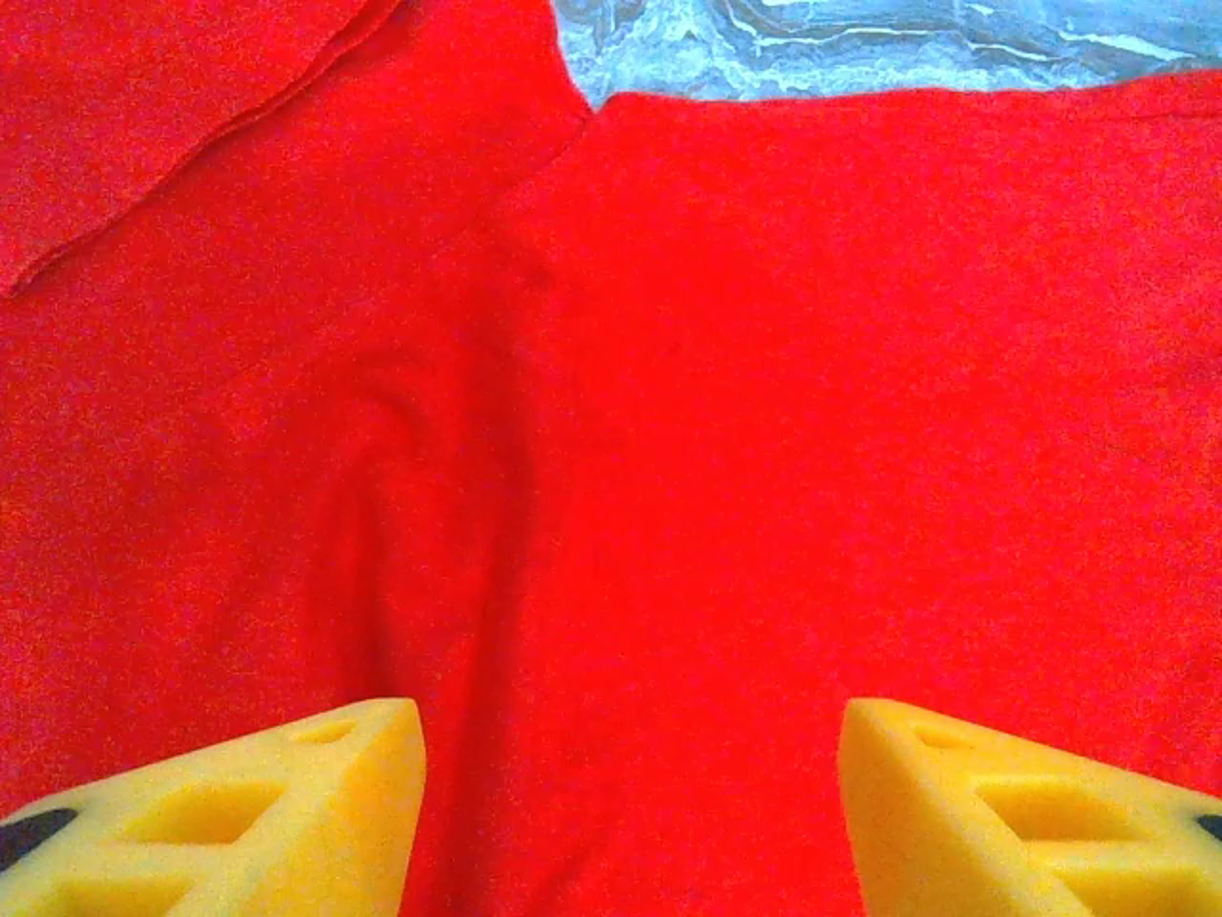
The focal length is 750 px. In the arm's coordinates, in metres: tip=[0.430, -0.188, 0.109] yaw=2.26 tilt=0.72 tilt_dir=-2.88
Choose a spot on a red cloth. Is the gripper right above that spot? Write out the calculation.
Red cloth: pixel (646, 430)
Spot straight below the gripper: (507, 681)
Error right in the picture ≈ 0.035 m
Error up in the picture ≈ 0.061 m
Picture right, in the arm's axes = (cos(yaw), sin(yaw)) = (cos(2.26), sin(2.26)) = (-0.636, 0.772)
Picture up, in the arm's axes = (-sin(yaw), cos(yaw)) = (-0.772, -0.636)
Move = error right × picture right + error up × picture up = 0.035 × (-0.636, 0.772) + 0.061 × (-0.772, -0.636) = (-0.069, -0.012) m
New position = tip + move = (0.430, -0.188) + (-0.069, -0.012) = (0.361, -0.200) m
Length of the move = √((-0.069)² + (-0.012)²) = 0.070 m
Lined up (within 0.02 m)? 0.070 ≥ 0.02, so no
